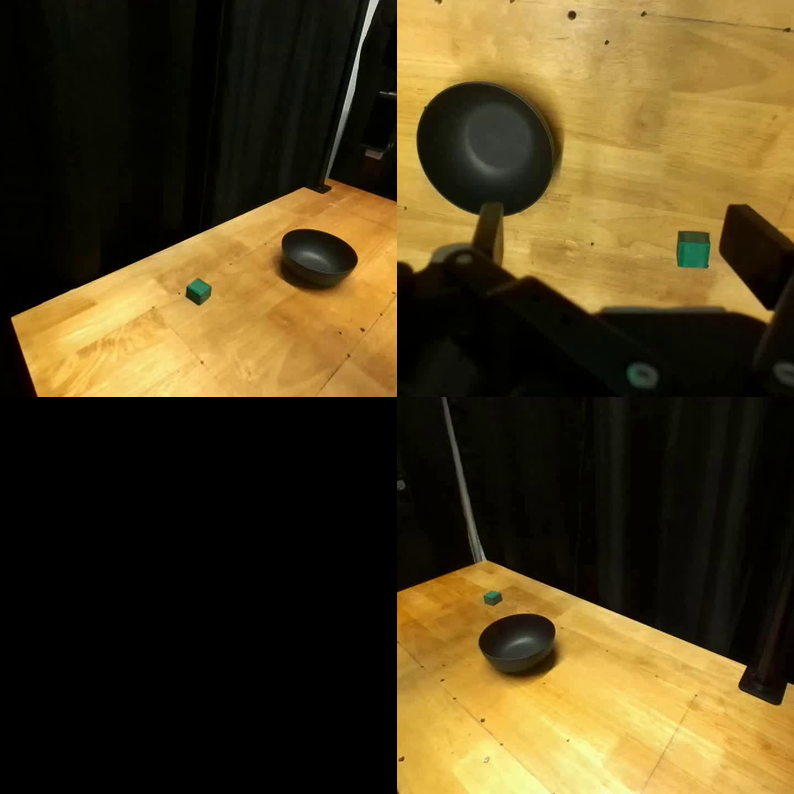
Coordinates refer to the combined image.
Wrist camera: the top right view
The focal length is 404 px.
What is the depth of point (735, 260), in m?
0.153
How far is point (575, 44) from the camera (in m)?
0.475
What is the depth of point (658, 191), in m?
0.523
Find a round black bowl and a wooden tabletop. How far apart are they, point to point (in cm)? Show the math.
Round black bowl: pixel (488, 146), depth ≈ 55.2 cm
Wooden tabletop: pixel (617, 137), depth ≈ 50.9 cm
Offset across the image ≈ 16.8 cm
Depth offset = 55.2 - 50.9 = 4.3 cm
Total distance = sqrt(offset across the image^2 + depth offset^2) = sqrt(16.8^2 + 4.3^2) = 17.3 cm
